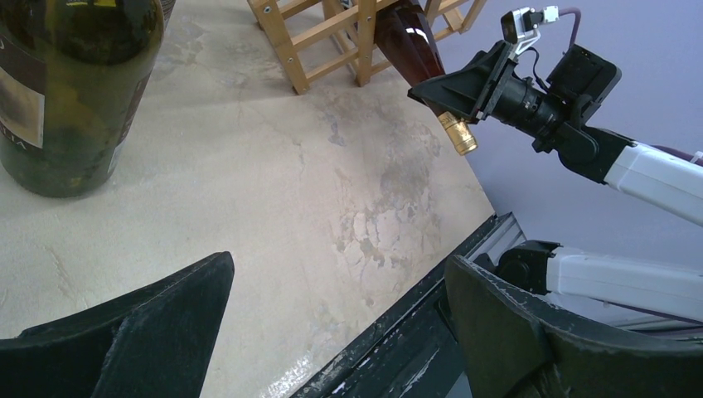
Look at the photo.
Compared with the fingertips, the wine bottle at [79, 45] sits off to the side by 12.5 cm left.
Measured along the approach axis, the fingertips are short of the wine bottle at [79, 45] by 8.8 cm.
